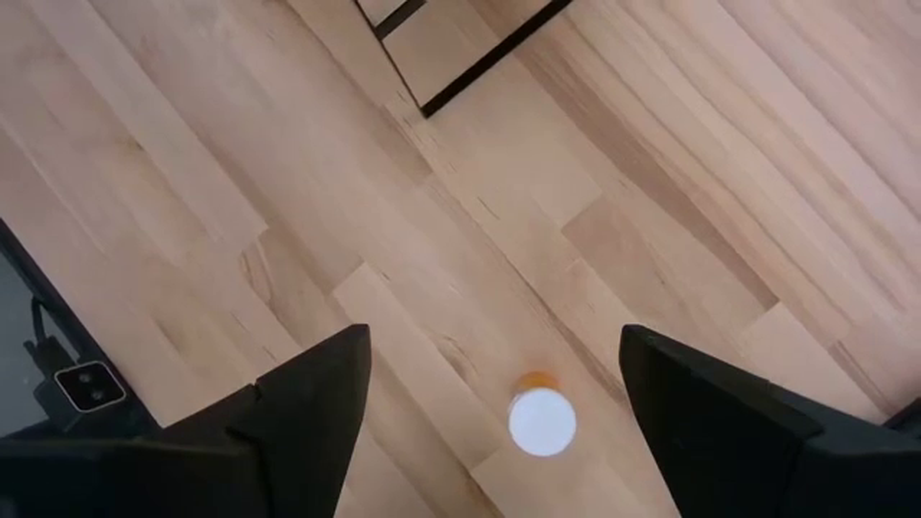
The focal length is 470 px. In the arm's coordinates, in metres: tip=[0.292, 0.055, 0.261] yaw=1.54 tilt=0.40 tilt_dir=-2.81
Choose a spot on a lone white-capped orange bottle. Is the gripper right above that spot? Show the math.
Lone white-capped orange bottle: pixel (543, 419)
Where the gripper would land: (521, 290)
Gap right in the picture ~ 0.015 m
Gap up in the picture ~ -0.083 m
Picture right, in the arm's axes = (cos(yaw), sin(yaw)) = (cos(1.54), sin(1.54)) = (0.031, 1.000)
Picture up, in the arm's axes = (-sin(yaw), cos(yaw)) = (-1.000, 0.031)
Move = gap right * picture right + gap up * picture up = 0.015 * (0.031, 1.000) + (-0.083) * (-1.000, 0.031) = (0.083, 0.012) m
Goal = tip + move = (0.292, 0.055) + (0.083, 0.012) = (0.375, 0.067) m
Distance to move = sqrt(0.083**2 + 0.012**2) = 0.084 m
Lined up (within 0.02 m)? 0.084 >= 0.02, so no
